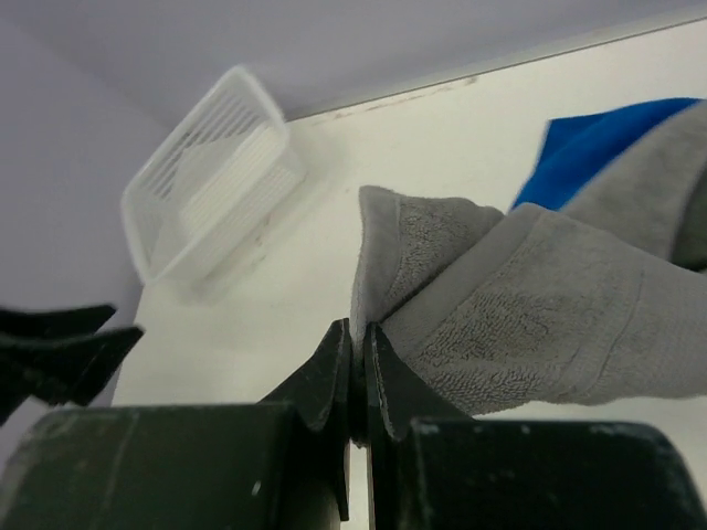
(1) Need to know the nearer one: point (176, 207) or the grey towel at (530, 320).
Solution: The grey towel at (530, 320).
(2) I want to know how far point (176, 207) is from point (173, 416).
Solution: 922 mm.
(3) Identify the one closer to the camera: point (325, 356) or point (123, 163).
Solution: Point (325, 356).
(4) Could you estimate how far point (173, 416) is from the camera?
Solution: 33 mm.
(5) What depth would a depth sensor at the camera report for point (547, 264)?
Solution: 192 mm.
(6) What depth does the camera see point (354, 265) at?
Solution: 627 mm.
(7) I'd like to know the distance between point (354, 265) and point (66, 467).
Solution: 596 mm.
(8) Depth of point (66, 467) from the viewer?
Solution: 31 mm.
